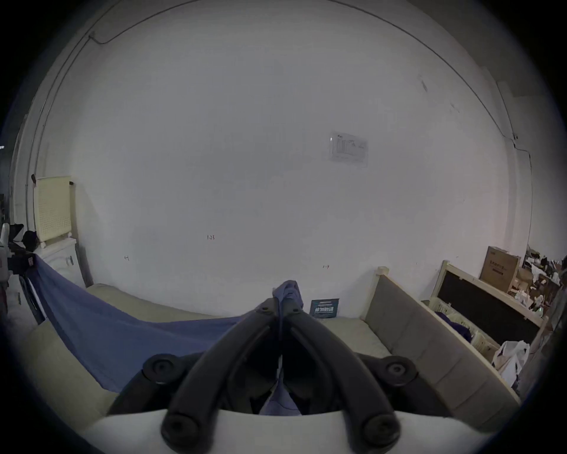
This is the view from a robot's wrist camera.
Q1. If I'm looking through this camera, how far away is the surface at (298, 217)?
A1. 31.6 in

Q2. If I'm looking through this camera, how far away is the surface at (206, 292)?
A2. 32.8 in

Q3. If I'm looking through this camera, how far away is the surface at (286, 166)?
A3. 29.5 in

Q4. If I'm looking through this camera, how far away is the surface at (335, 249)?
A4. 33.5 in

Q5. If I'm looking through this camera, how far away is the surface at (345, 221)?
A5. 32.6 in

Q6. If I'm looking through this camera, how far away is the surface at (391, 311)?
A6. 25.6 in

